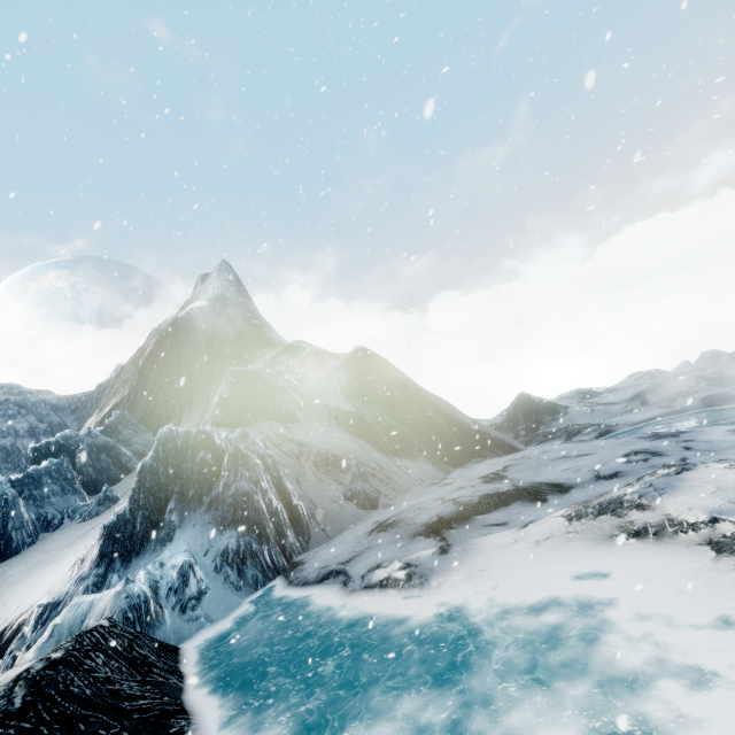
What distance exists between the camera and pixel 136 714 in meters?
4.84

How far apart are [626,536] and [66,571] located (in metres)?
17.3

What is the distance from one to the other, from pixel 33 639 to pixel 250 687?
24.0 ft

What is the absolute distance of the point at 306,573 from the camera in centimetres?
1008

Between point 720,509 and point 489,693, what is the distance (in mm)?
4945

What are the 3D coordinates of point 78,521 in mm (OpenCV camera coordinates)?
(-15277, 8170, 19438)

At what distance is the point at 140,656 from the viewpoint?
20.3ft

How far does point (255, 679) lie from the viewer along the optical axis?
6.17 m

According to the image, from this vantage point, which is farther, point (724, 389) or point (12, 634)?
point (724, 389)

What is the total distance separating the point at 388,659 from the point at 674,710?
140 inches

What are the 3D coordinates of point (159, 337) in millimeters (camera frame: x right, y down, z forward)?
(-22546, -3292, 39750)

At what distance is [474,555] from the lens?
7.96m

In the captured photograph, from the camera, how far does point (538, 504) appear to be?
9742 millimetres

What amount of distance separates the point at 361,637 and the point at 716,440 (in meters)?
12.7

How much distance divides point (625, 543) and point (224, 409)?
19.9 meters

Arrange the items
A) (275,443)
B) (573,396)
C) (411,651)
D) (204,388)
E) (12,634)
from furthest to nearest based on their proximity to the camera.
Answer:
1. (573,396)
2. (204,388)
3. (275,443)
4. (12,634)
5. (411,651)

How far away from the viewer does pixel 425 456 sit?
20.5 meters

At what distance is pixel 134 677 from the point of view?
5.72m

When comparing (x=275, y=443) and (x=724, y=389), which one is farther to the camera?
(x=724, y=389)

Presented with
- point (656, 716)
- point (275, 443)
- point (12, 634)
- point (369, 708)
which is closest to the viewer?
point (656, 716)

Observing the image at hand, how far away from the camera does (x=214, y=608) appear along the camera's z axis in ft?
29.7

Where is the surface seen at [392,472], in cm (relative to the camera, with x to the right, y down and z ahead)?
(119, 508, 1777)

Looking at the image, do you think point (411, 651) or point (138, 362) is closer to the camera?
point (411, 651)
